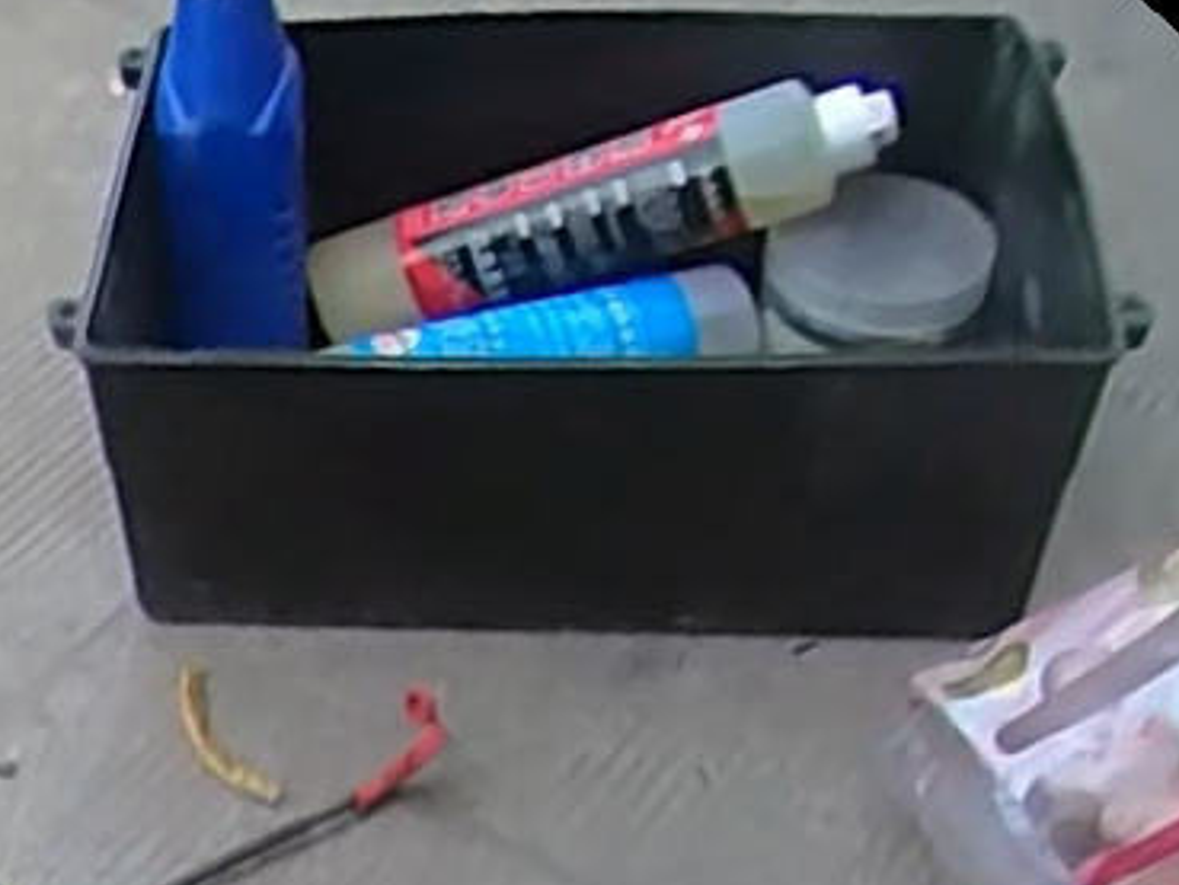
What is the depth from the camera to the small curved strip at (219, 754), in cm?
65.0
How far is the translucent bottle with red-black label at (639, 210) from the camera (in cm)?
73.6
